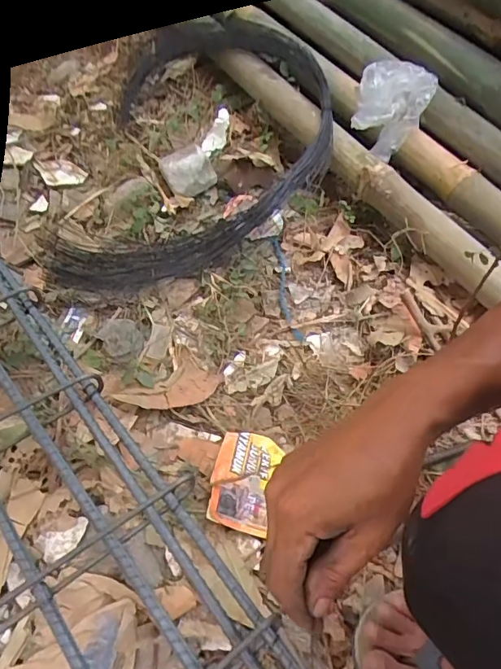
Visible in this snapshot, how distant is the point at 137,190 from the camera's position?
0.810 metres

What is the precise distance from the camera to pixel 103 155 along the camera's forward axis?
86.9 centimetres

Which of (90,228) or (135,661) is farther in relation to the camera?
(90,228)

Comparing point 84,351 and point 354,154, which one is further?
point 354,154

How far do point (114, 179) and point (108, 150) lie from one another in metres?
0.075

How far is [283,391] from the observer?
0.645 meters

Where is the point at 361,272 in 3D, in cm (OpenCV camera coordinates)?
(16.5, -9.3, 73.9)

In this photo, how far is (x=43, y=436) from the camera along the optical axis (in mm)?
487

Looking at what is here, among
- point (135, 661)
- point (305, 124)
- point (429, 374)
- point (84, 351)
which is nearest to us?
point (429, 374)

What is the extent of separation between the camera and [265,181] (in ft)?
2.677

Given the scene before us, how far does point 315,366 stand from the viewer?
667 millimetres

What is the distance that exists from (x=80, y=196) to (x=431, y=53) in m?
0.618

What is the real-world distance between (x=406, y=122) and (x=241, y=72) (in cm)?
32.7

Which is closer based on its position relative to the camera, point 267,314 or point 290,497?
point 290,497

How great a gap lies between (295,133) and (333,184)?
109mm

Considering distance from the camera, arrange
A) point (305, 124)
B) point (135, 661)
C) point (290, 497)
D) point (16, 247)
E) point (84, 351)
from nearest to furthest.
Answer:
1. point (290, 497)
2. point (135, 661)
3. point (84, 351)
4. point (16, 247)
5. point (305, 124)

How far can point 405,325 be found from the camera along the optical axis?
0.666m

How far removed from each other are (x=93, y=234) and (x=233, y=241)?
225mm

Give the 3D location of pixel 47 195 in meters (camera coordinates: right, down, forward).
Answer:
(-0.335, -0.229, 0.821)

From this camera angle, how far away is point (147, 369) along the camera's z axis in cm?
65.3

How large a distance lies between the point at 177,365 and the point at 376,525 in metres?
0.409

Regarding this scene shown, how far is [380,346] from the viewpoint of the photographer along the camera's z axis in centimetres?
63.1

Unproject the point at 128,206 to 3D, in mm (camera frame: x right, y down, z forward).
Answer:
(-195, -206, 797)
